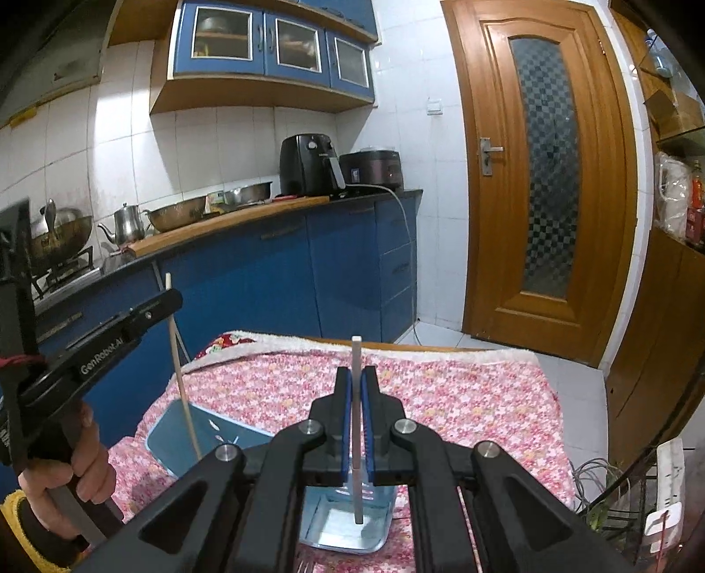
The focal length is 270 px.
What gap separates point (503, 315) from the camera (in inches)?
48.67

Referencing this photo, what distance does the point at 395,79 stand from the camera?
107.1cm

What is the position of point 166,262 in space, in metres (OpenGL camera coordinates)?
(-0.422, 0.099, -0.501)

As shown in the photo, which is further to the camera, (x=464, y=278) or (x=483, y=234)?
(x=464, y=278)

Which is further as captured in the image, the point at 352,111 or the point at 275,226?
the point at 352,111

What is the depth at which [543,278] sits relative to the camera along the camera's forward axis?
1060mm

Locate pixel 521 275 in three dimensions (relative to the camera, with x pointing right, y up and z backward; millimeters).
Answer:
(810, 152, -1117)

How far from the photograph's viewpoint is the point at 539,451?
0.216m

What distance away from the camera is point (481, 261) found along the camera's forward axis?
121.0cm

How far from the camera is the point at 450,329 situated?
60.52 inches

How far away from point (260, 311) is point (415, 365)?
521 mm

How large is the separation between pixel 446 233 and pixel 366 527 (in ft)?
4.481

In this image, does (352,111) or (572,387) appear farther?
(352,111)

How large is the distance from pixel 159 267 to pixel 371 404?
1.986 ft

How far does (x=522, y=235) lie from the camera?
103.9cm

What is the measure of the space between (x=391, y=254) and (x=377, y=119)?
0.809m

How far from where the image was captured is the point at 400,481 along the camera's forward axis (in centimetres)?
6.9
